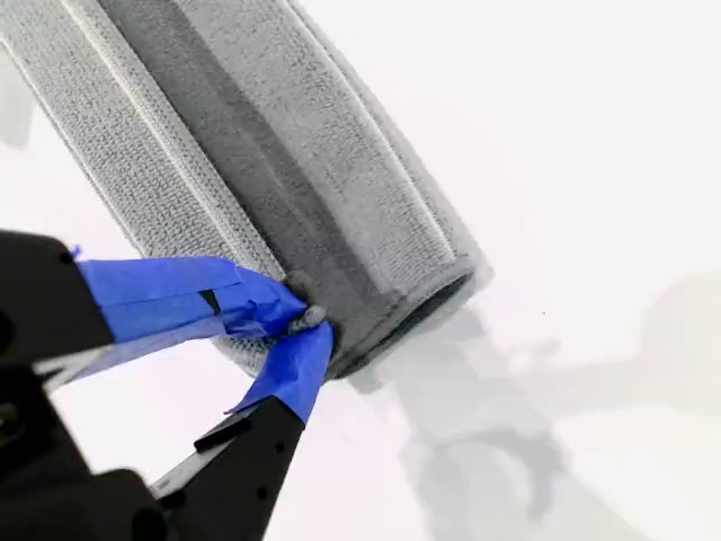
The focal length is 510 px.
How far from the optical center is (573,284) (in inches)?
6.50

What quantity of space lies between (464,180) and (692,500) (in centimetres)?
12.5

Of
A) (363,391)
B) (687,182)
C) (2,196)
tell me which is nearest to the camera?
(687,182)

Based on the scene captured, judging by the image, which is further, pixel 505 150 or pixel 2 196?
pixel 2 196

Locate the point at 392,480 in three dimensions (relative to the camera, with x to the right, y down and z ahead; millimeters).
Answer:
(11, 85, 205)

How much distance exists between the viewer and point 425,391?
0.193 metres

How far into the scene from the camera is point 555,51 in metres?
0.156

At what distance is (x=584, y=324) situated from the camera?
0.542 ft

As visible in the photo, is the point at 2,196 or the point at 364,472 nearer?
the point at 364,472

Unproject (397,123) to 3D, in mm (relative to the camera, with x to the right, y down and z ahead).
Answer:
(12, -52, 182)

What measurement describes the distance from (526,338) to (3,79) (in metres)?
0.313

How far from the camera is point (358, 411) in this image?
20.7 cm

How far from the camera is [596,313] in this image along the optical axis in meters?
0.163

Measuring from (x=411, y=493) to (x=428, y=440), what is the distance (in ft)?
0.081

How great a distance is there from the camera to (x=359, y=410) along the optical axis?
20.7 centimetres

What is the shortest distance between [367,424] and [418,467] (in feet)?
0.084

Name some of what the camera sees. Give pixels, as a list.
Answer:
- towel (258, 168)

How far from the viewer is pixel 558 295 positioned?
16.8 centimetres
